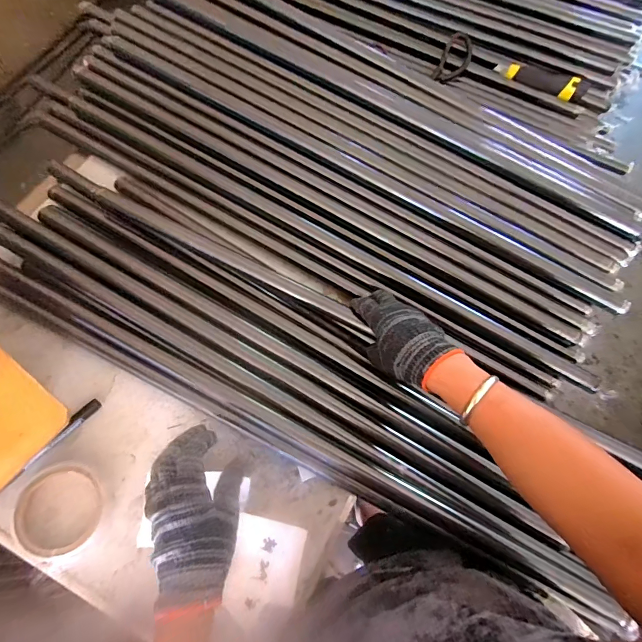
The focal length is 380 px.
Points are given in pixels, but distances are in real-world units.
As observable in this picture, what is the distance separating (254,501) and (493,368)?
351mm

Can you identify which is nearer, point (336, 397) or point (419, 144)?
point (336, 397)

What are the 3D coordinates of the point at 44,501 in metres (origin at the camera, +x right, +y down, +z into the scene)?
(-0.306, 0.200, 0.424)

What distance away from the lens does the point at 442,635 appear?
25.7 cm

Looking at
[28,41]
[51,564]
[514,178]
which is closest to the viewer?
[51,564]

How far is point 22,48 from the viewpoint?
149.7cm

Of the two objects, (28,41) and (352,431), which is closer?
(352,431)

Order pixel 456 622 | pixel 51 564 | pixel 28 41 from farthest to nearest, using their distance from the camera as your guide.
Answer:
pixel 28 41, pixel 51 564, pixel 456 622

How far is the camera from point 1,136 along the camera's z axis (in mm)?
1371

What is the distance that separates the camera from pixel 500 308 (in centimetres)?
53.7

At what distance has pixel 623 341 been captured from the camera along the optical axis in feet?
4.622

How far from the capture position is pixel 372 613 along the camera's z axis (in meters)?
0.317

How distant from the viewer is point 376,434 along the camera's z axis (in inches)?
17.90

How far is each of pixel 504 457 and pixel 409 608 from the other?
0.487 ft

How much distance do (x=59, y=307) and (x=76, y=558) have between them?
0.290 m

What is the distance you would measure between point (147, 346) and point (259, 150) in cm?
34.2

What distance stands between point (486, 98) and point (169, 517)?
77.8 centimetres

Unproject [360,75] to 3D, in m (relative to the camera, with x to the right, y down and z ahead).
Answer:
(0.063, -0.394, 0.613)

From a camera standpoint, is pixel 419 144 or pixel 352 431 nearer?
pixel 352 431

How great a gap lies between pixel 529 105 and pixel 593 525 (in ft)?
2.275

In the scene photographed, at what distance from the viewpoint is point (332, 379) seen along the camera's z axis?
472 millimetres

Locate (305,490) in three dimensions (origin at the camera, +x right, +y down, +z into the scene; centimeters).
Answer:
(-1.9, 20.5, 46.1)

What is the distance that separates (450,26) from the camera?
678 millimetres
